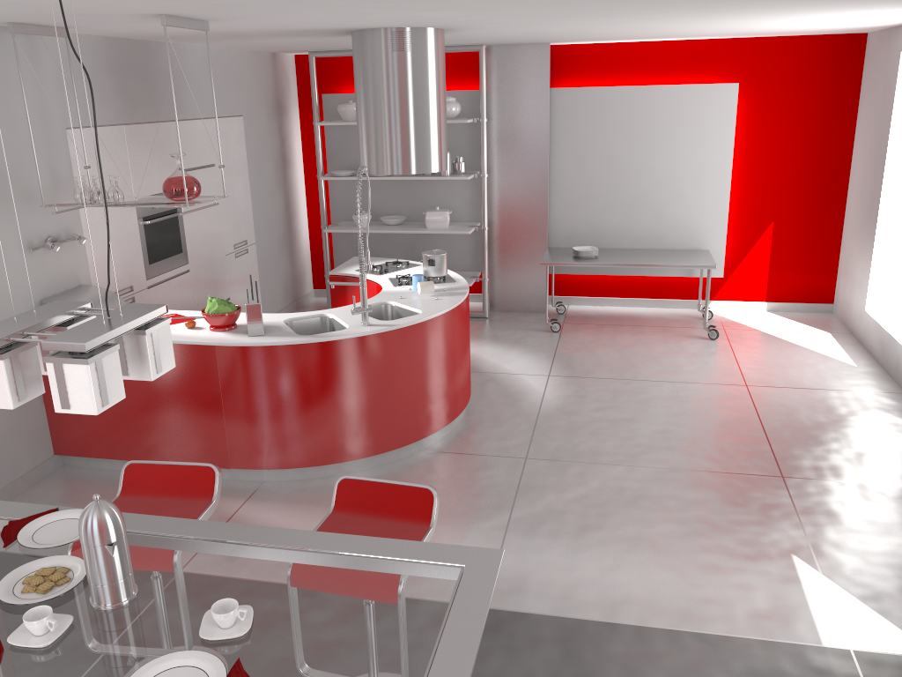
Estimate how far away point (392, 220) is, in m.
7.864
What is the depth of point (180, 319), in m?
4.865
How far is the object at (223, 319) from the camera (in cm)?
464.3
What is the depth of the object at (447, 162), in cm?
737.5
